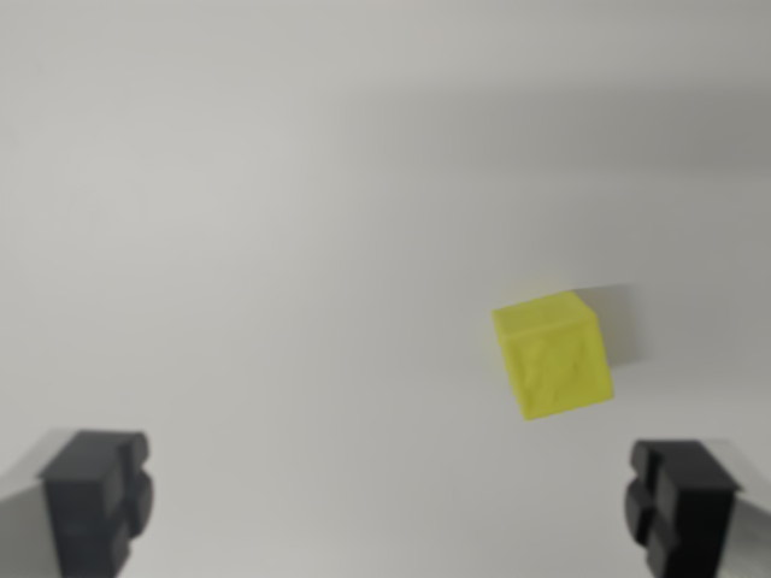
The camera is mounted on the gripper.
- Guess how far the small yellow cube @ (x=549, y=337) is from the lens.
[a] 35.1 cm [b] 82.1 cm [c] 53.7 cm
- a
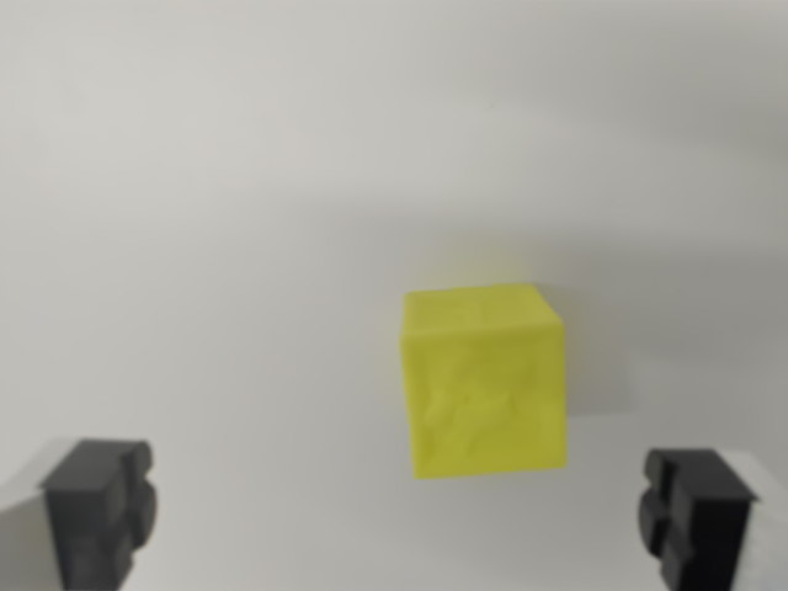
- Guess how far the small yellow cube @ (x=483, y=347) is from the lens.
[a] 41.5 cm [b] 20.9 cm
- b
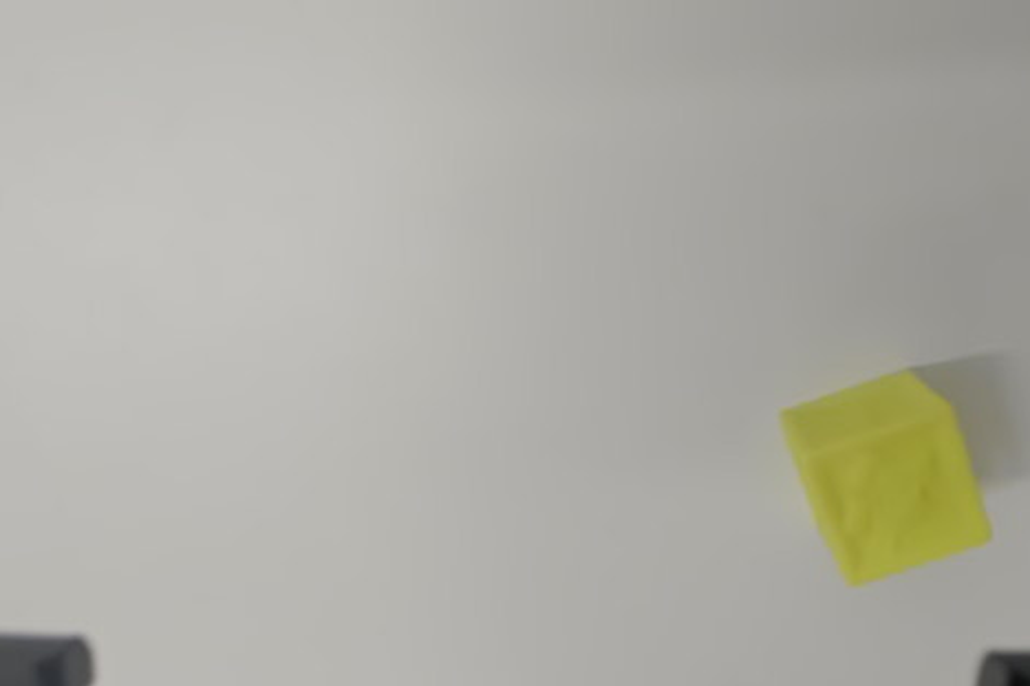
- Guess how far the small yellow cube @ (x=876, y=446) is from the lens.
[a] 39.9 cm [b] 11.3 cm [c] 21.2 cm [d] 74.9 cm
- a
